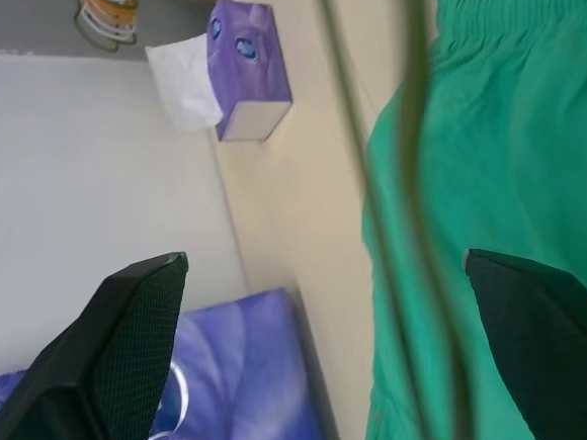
The spot at (240,421) or the spot at (230,169): which one is nearer the camera?
A. the spot at (230,169)
B. the spot at (240,421)
B.
How far away from the viewer does the spot at (464,209) sit?
A. 352 mm
B. 635 mm
C. 195 mm
C.
Roughly how far is the spot at (386,412) from the spot at (230,169) in the actual scene?
A. 443 mm
B. 643 mm
A.
the spot at (22,51) further than 1000 mm from cam
A. Yes
B. No
B.
What's the distance from my viewpoint to the spot at (386,412)?
A. 572 mm
B. 296 mm
C. 1104 mm
B.
